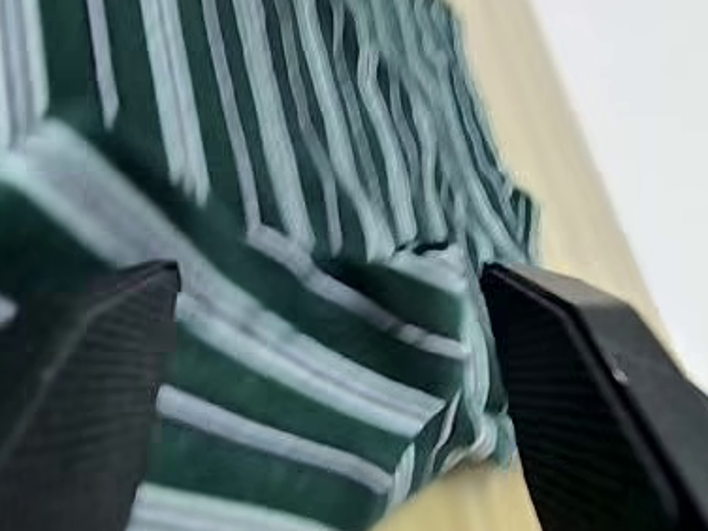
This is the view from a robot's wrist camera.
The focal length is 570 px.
(1) Pixel (x=654, y=375) is it farther from camera than pixel (x=650, y=110)?
Solution: nope
(2) Pixel (x=147, y=63) is it farther from camera than pixel (x=95, y=328)?
Solution: yep
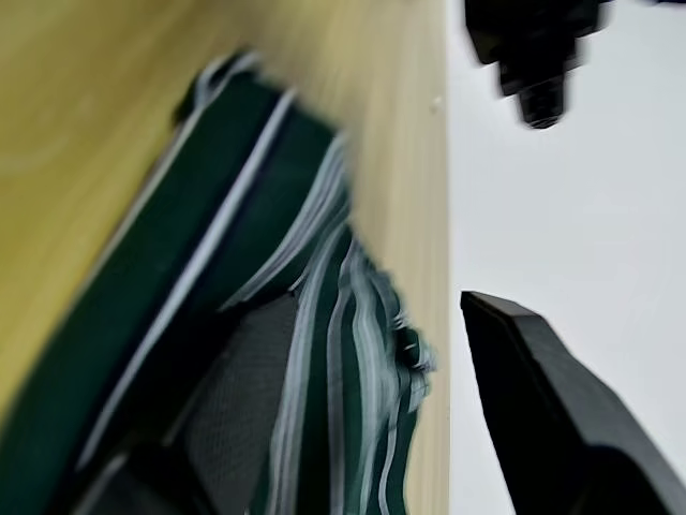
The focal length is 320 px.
(3) Pixel (x=13, y=248) is it farther from camera than pixel (x=166, y=126)?
Solution: nope
